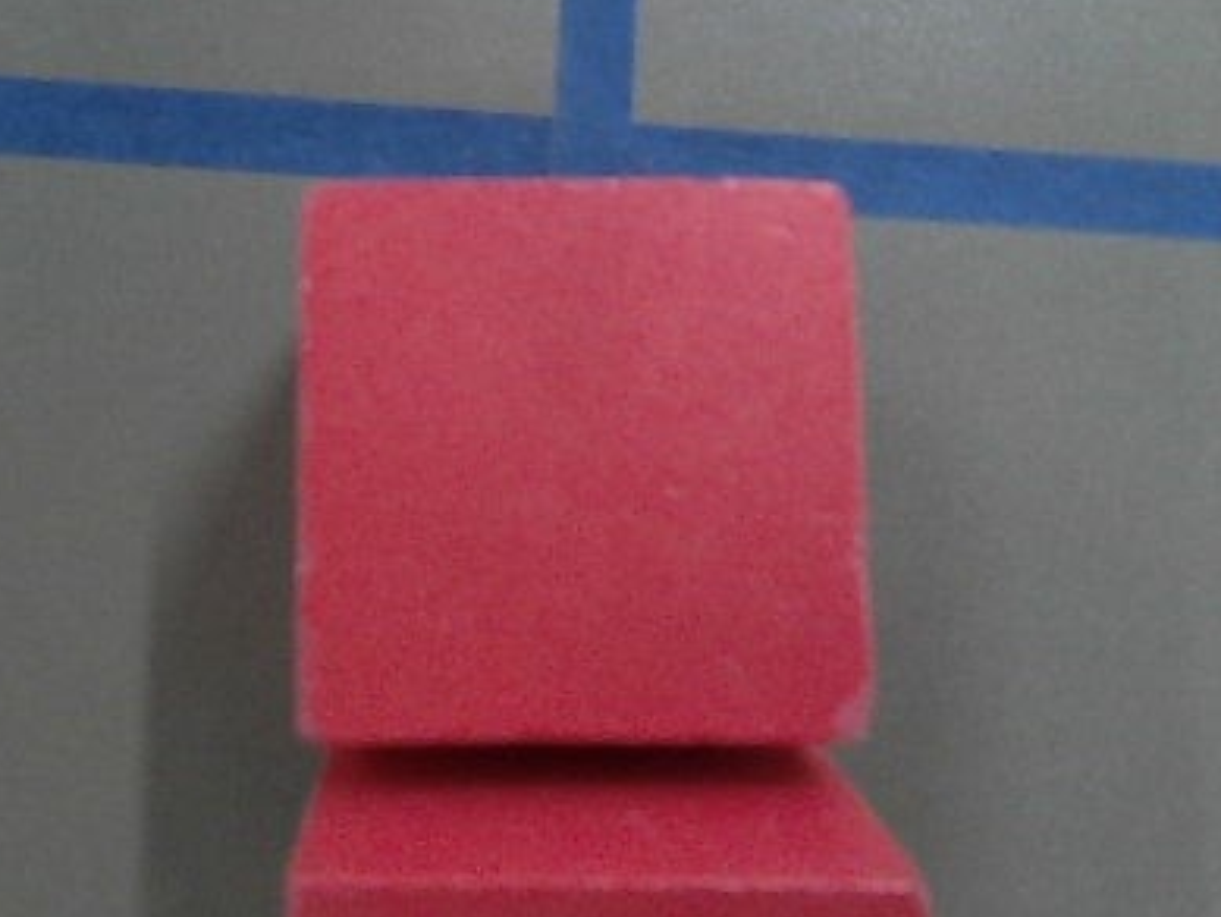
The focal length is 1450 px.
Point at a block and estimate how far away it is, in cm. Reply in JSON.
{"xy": [582, 394], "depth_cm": 12.8}
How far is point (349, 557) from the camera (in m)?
0.126
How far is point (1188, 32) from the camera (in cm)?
18.6
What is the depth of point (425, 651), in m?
0.125
